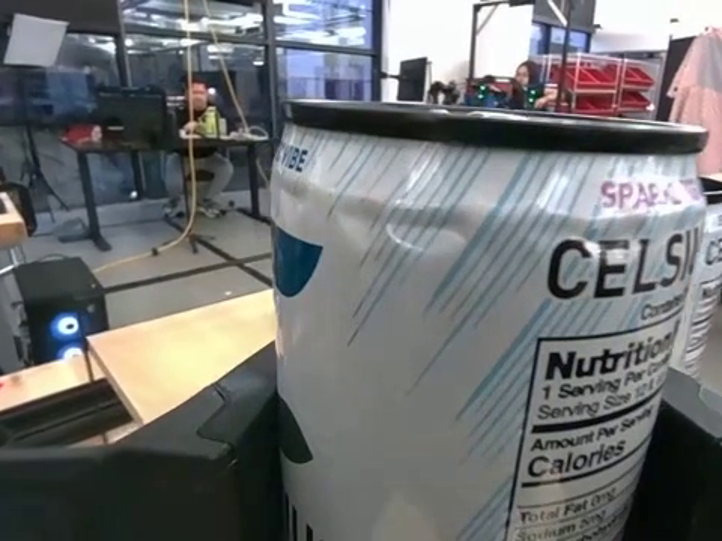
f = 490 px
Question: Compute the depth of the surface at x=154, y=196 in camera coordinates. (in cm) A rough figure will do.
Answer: Estimated at 427 cm.

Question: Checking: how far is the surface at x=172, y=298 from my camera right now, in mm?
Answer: Its depth is about 2861 mm.

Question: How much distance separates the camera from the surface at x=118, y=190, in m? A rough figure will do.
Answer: Roughly 4.16 m.

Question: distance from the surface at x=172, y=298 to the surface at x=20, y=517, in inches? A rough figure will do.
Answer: roughly 118 in

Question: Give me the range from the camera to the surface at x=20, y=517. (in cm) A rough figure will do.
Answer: 4 cm, roughly.

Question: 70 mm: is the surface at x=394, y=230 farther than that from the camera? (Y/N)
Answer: N

